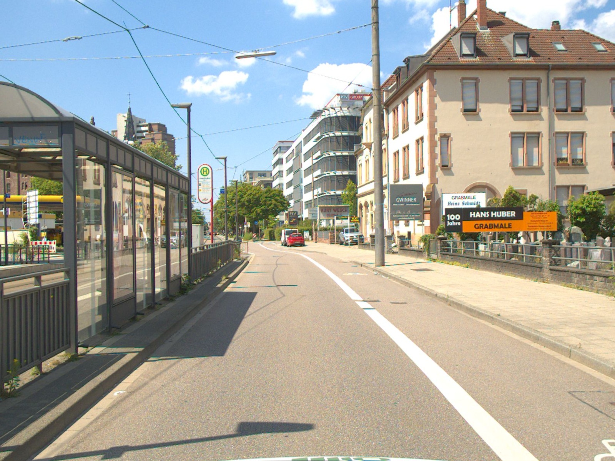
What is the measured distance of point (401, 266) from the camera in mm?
24338

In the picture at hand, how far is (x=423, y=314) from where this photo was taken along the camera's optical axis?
1175cm

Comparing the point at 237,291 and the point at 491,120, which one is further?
the point at 491,120

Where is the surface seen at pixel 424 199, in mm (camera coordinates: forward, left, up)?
(41763, -7895, 1990)

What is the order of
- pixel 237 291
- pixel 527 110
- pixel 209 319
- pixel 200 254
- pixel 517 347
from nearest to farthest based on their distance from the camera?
pixel 517 347 → pixel 209 319 → pixel 237 291 → pixel 200 254 → pixel 527 110

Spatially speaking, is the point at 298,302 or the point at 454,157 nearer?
the point at 298,302

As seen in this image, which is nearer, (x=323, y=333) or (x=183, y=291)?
(x=323, y=333)

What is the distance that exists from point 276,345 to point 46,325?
3.18 m

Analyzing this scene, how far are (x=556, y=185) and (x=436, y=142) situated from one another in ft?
27.4

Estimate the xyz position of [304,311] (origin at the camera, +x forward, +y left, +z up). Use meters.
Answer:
(12.21, 0.06, -1.51)

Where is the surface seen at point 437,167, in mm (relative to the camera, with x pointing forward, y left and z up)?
(39524, -8288, 3821)

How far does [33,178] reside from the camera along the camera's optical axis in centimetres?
1035

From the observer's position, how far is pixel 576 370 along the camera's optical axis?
6973mm

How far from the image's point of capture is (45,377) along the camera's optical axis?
6.03 m

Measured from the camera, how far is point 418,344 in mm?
8521

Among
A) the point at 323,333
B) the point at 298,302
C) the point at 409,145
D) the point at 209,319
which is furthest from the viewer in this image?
the point at 409,145

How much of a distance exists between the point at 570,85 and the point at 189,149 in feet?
105

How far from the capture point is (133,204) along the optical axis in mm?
9602

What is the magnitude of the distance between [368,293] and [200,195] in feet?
30.8

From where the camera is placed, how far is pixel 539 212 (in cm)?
2654

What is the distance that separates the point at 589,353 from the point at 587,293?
20.2 ft

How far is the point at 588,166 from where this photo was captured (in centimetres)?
4039

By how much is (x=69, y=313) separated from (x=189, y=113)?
1060 centimetres
